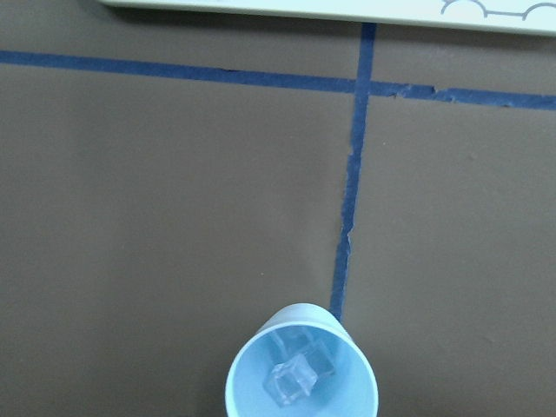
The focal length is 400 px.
What depth would a depth sensor at the camera report for the surface at [413, 317]?
~11 in
The surface at [496, 77] — depth?
~11 in
Tell me the distance from the viewpoint to the surface at [98, 100].
~12 in
Depth reading at the surface at [452, 386]?
~11 in
What's the camera depth reading for the surface at [142, 157]?
~11 in
The surface at [367, 222] is how far from the camera?
~11 in
